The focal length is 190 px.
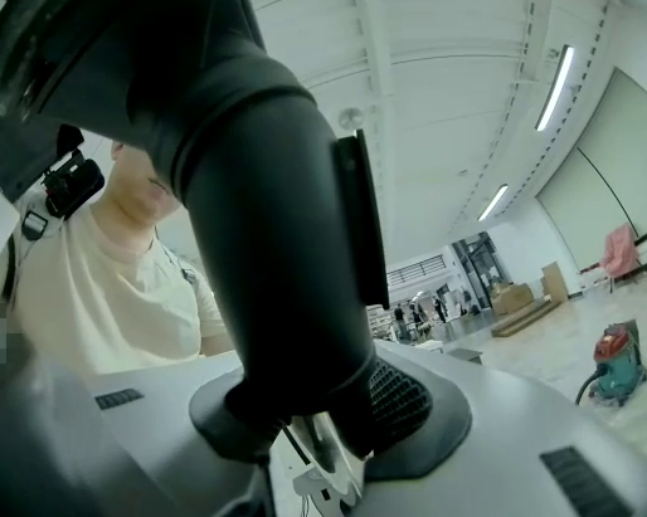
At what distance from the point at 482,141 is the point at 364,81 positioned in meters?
1.994

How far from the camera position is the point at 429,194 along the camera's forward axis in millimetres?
2770

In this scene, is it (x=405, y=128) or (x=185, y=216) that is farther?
(x=185, y=216)

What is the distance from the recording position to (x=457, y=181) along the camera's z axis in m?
2.592

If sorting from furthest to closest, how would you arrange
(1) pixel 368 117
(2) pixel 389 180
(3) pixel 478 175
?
(3) pixel 478 175
(2) pixel 389 180
(1) pixel 368 117

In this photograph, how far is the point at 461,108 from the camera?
4.741 feet

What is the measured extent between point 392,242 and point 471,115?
2637mm

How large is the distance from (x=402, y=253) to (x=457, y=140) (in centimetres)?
320.4

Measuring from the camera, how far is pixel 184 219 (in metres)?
2.298

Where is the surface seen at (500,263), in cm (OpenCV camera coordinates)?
(604.7, 25.7, 508.3)

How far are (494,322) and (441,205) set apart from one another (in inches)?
147.50

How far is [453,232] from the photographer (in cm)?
427.1

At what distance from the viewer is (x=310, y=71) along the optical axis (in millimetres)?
1076

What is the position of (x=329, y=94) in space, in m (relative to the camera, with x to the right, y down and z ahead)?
(0.039, -1.364, 1.274)

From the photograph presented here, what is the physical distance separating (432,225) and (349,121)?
132.22 inches

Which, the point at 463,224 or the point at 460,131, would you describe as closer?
the point at 460,131

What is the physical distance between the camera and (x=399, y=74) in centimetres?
114.6

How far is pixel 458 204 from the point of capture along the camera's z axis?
3207 millimetres

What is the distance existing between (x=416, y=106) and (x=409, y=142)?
44.5 cm

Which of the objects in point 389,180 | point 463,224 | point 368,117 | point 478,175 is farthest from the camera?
point 463,224

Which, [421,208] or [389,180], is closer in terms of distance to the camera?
[389,180]

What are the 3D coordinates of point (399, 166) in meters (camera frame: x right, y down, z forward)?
(0.967, -1.164, 2.154)

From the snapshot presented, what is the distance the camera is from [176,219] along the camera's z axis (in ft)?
7.377
